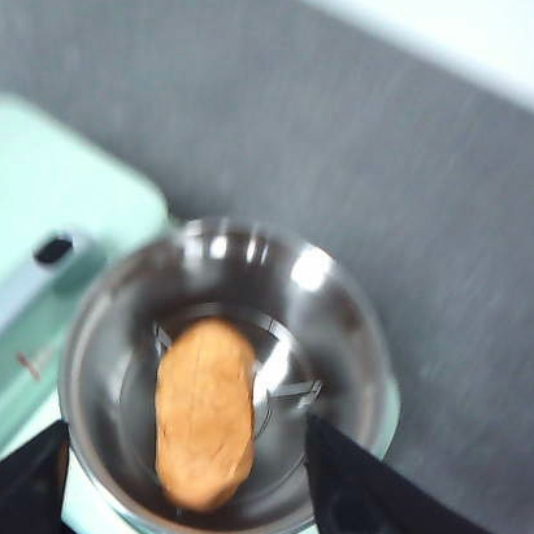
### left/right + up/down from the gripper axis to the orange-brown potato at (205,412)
Move the gripper 0.3 in right and 3.0 in down.

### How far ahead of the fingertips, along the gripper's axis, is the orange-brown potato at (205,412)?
5.1 in in the pointing direction.

